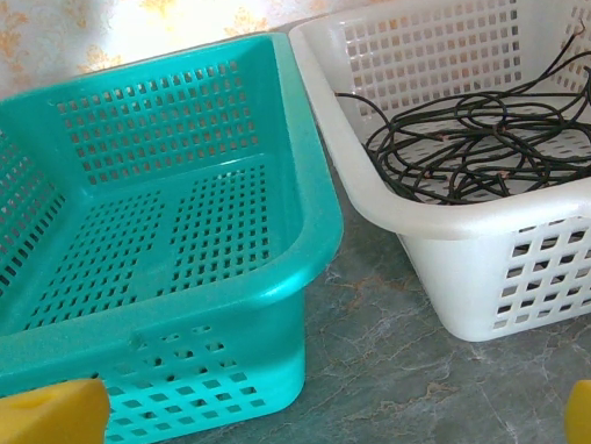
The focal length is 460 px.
Which way, right or left, must a person slide the white basket at (x=516, y=264) in this image to put it in line with the gripper?

left

Is the teal basket at (x=150, y=209) to the left or right of the gripper in the image?

left

Seen from the camera, does the teal basket at (x=150, y=209) appear farther or closer than the white basket at (x=516, y=264)?

farther

